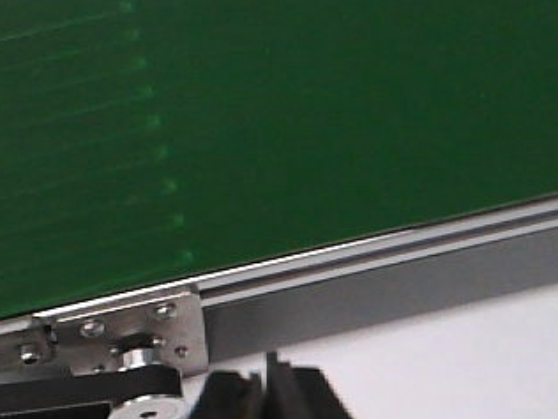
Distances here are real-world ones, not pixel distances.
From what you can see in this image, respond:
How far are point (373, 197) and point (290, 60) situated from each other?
70 millimetres

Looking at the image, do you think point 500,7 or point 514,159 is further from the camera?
point 500,7

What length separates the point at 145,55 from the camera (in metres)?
0.34

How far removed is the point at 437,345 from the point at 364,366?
0.03 m

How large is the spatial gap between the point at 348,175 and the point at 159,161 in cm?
6.8

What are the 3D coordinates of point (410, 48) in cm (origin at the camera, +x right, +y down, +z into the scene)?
(5.1, -6.2, 33.9)

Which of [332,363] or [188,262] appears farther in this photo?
[332,363]

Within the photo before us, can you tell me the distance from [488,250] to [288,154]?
105 mm

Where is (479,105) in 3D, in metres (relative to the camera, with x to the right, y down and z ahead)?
(0.074, -0.038, 0.324)

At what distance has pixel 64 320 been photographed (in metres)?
0.28

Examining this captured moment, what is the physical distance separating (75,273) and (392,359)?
0.13 meters

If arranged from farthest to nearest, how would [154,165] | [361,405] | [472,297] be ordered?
[472,297] → [361,405] → [154,165]

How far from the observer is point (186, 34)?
1.132 ft

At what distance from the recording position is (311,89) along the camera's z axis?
1.080ft

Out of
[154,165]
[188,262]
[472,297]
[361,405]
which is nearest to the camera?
[188,262]

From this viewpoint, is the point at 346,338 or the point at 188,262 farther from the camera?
the point at 346,338

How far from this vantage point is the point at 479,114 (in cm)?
32.1

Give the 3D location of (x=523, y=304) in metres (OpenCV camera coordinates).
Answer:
(0.100, 0.039, 0.355)

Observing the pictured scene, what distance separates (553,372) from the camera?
0.34 meters

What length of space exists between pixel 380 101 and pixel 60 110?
0.394 feet

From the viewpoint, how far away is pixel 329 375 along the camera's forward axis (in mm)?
343

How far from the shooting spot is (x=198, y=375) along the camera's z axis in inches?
13.44

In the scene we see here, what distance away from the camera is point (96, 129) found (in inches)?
12.62
